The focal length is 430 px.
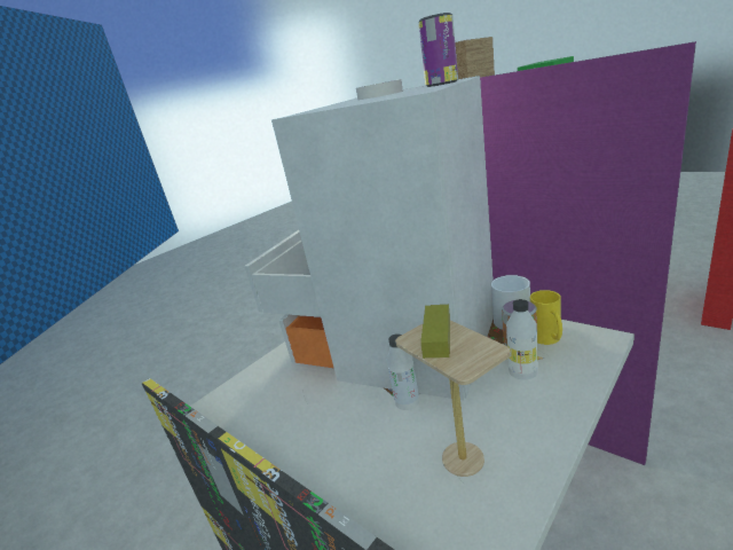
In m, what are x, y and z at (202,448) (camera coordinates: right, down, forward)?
(-0.321, 0.339, 0.841)

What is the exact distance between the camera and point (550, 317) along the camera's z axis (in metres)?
0.97

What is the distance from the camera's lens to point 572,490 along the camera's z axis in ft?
4.86

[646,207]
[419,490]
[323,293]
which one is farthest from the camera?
[646,207]

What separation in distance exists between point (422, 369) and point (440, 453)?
17.4 centimetres

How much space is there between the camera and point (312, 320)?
1.14 m

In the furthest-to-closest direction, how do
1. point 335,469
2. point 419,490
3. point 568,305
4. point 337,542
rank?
point 568,305 → point 335,469 → point 419,490 → point 337,542

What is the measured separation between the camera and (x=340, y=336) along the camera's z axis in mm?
951

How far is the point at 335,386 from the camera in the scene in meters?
1.00

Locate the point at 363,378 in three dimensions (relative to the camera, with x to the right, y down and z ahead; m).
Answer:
(-0.007, 0.236, 0.981)

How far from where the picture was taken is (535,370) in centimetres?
90.8

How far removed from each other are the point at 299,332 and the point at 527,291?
22.07 inches

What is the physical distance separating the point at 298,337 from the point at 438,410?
1.237 feet

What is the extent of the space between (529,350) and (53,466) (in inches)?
90.82

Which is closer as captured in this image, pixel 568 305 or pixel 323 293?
pixel 323 293

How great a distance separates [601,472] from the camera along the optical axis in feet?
5.00

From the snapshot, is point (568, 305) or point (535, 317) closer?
point (535, 317)

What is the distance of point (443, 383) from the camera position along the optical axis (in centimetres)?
88.9

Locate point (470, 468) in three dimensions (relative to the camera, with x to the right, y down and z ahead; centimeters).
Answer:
(17.5, 32.6, 72.8)

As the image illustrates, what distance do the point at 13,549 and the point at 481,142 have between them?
223.9 cm

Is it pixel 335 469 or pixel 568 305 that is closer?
pixel 335 469

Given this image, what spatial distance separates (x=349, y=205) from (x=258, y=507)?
0.56 meters

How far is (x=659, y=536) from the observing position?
130.0cm
